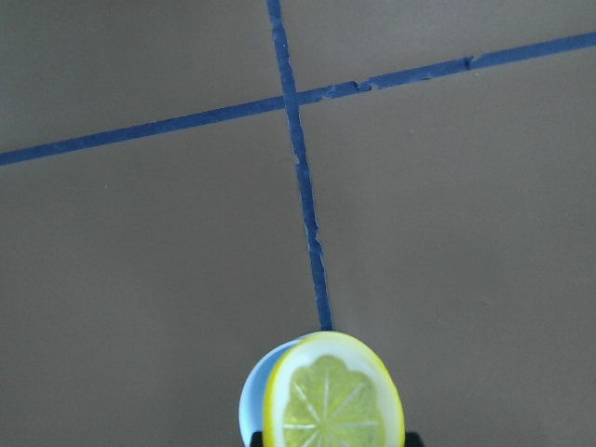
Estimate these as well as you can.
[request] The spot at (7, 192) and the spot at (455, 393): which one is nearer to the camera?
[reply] the spot at (455, 393)
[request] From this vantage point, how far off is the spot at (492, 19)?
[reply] 303 mm
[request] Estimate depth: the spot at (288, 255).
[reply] 308 mm
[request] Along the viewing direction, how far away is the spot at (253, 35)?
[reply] 324 mm
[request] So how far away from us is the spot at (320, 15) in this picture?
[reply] 319 mm
